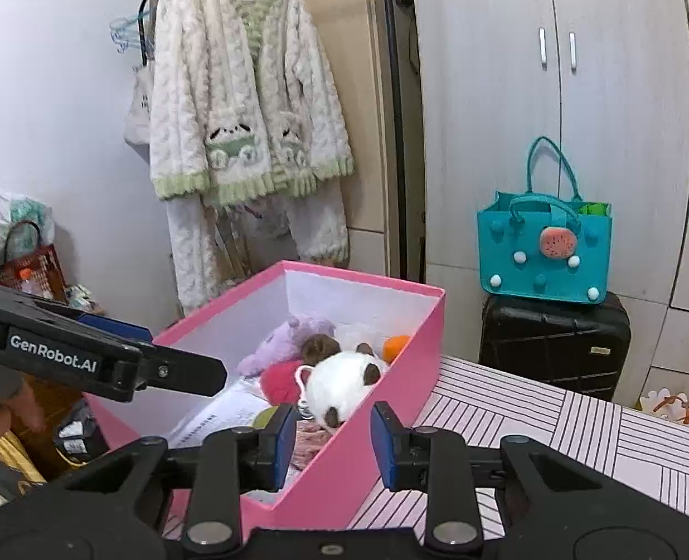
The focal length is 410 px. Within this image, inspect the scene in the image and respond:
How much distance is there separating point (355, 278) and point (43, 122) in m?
1.29

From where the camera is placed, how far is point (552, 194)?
3.023ft

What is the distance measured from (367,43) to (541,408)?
109.9cm

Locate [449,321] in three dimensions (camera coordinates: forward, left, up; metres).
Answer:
(1.191, -0.309, -0.119)

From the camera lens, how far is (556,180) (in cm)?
90.4

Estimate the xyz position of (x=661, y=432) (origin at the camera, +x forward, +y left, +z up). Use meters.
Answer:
(0.325, -0.342, -0.151)

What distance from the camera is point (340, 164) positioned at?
1.14m

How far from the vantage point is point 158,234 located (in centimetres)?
151.7

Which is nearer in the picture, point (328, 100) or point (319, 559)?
point (319, 559)

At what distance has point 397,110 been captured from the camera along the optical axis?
811mm

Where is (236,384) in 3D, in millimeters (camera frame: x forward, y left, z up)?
(449, 123, -117)

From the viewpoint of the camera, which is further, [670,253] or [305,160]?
[305,160]

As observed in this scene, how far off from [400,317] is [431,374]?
6.9 centimetres

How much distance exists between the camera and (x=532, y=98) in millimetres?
858

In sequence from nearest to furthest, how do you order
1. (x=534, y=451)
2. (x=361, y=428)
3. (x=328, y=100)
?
(x=534, y=451), (x=361, y=428), (x=328, y=100)

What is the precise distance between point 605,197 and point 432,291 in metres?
0.74

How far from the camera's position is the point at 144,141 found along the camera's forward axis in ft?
4.23

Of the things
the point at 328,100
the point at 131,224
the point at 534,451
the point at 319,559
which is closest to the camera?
the point at 319,559

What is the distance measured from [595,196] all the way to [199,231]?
99.0 cm

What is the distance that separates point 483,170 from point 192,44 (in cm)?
76.8

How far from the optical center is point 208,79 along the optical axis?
2.873ft

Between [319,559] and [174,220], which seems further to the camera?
[174,220]

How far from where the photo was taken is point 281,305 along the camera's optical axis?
51.1 centimetres
